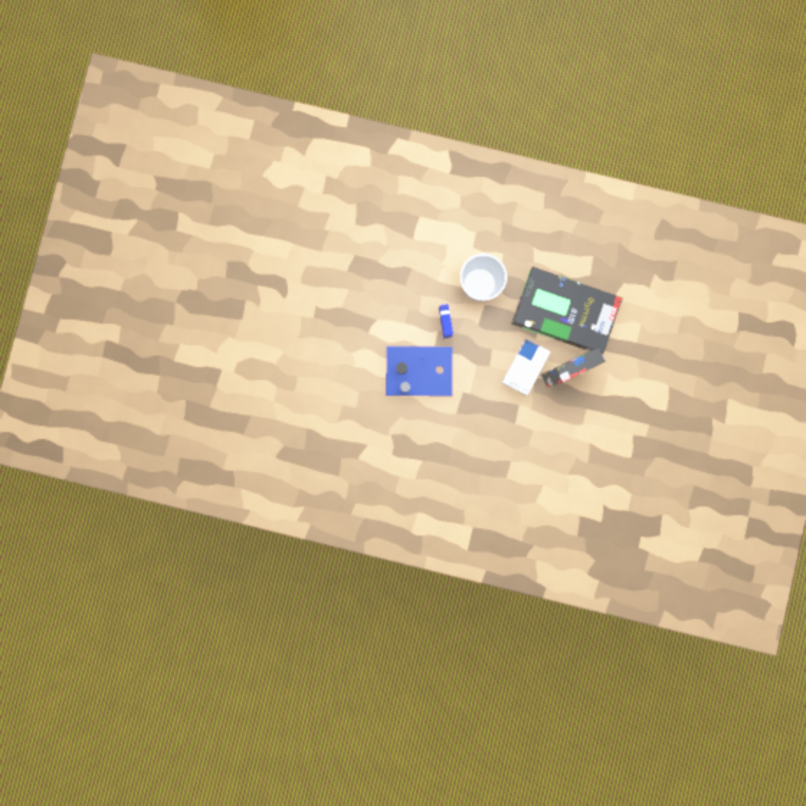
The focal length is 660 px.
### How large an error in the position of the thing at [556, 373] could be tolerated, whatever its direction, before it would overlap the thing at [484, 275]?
0.148 meters

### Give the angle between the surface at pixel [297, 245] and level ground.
0 deg

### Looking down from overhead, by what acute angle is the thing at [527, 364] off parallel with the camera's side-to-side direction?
62 deg

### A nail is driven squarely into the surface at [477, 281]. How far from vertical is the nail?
1 deg

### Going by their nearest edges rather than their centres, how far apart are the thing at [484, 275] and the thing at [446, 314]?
0.033 meters

